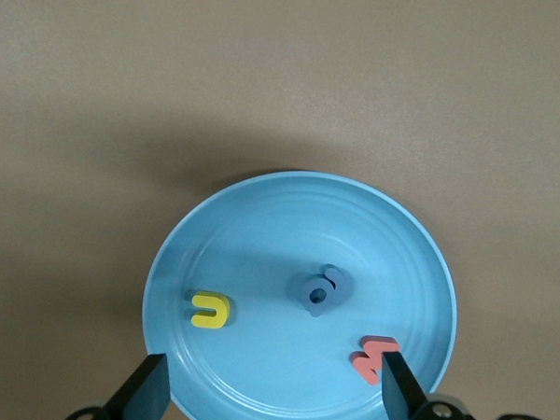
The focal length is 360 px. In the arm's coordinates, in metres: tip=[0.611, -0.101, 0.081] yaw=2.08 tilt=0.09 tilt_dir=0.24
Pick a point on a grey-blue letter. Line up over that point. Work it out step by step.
Grey-blue letter: at (323, 290)
Where the gripper would land: (285, 290)
Offset right in the image ≈ 0.026 m
Offset up in the image ≈ 0.001 m
Image right, in the arm's axes = (cos(yaw), sin(yaw)) = (cos(2.08), sin(2.08)) = (-0.487, 0.873)
Image up, in the arm's axes = (-sin(yaw), cos(yaw)) = (-0.873, -0.487)
Move = offset right × image right + offset up × image up = 0.026 × (-0.487, 0.873) + 0.001 × (-0.873, -0.487) = (-0.014, 0.022) m
Goal = tip + move = (0.611, -0.101) + (-0.014, 0.022) = (0.597, -0.079) m
Length of the move = √((-0.014)² + 0.022²) = 0.026 m
Lined up before the move (within 0.02 m)? 0.026 ≥ 0.02, so no
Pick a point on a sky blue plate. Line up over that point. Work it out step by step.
Sky blue plate: at (298, 216)
Where the gripper would land: (285, 290)
Offset right in the image ≈ 0.010 m
Offset up in the image ≈ 0.051 m
Image right, in the arm's axes = (cos(yaw), sin(yaw)) = (cos(2.08), sin(2.08)) = (-0.487, 0.873)
Image up, in the arm's axes = (-sin(yaw), cos(yaw)) = (-0.873, -0.487)
Move = offset right × image right + offset up × image up = 0.010 × (-0.487, 0.873) + 0.051 × (-0.873, -0.487) = (-0.049, -0.016) m
Goal = tip + move = (0.611, -0.101) + (-0.049, -0.016) = (0.562, -0.117) m
Length of the move = √((-0.049)² + (-0.016)²) = 0.052 m
Lined up before the move (within 0.02 m)? 0.052 ≥ 0.02, so no
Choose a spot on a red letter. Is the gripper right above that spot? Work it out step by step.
Red letter: at (374, 356)
Where the gripper would land: (285, 290)
Offset right in the image ≈ 0.061 m
Offset up in the image ≈ -0.048 m
Image right, in the arm's axes = (cos(yaw), sin(yaw)) = (cos(2.08), sin(2.08)) = (-0.487, 0.873)
Image up, in the arm's axes = (-sin(yaw), cos(yaw)) = (-0.873, -0.487)
Move = offset right × image right + offset up × image up = 0.061 × (-0.487, 0.873) + (-0.048) × (-0.873, -0.487) = (0.012, 0.077) m
Goal = tip + move = (0.611, -0.101) + (0.012, 0.077) = (0.623, -0.024) m
Length of the move = √(0.012² + 0.077²) = 0.078 m
Lined up (within 0.02 m)? 0.078 ≥ 0.02, so no
